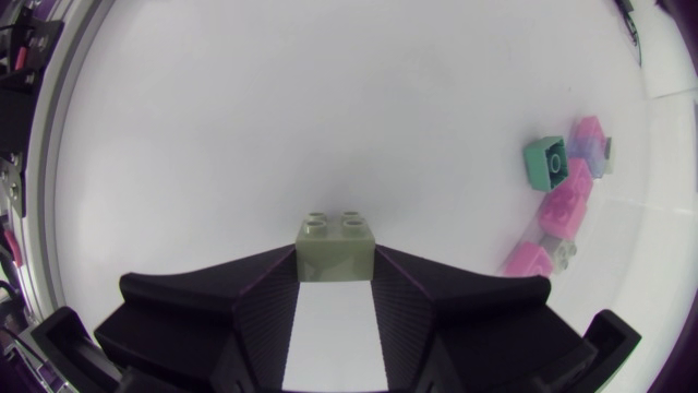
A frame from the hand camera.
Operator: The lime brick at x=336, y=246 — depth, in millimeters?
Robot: 94 millimeters
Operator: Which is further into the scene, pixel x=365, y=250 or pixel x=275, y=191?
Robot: pixel x=275, y=191
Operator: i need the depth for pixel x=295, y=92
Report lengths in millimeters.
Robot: 123 millimeters
